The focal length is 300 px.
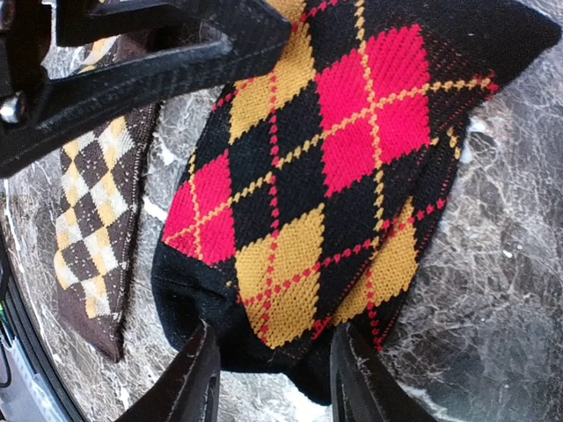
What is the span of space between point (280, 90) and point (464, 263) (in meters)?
0.082

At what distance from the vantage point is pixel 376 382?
0.057m

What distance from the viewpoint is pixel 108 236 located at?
5.52 inches

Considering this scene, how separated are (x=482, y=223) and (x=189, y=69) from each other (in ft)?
0.312

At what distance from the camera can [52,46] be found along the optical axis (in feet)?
0.625

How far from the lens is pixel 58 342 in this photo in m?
0.182

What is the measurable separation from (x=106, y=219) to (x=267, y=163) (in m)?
0.098

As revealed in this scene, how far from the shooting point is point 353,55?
75 millimetres

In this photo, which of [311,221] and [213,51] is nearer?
[213,51]

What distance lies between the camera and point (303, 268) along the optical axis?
0.299 ft

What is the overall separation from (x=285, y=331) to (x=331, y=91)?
0.245ft

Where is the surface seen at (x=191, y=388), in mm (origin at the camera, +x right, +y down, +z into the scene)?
(-20, 43, 62)

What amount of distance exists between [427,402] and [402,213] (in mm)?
72

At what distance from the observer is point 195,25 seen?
4.85 inches

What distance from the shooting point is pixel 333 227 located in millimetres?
89

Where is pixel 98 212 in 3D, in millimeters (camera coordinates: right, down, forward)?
(-94, 1, 144)

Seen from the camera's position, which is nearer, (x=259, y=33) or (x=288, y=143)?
(x=259, y=33)

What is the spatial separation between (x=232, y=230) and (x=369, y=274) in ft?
0.157

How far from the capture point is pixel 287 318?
0.091 metres

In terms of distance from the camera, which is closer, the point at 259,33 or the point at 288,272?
the point at 259,33

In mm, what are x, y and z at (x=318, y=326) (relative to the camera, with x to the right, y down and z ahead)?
(14, 36, 89)
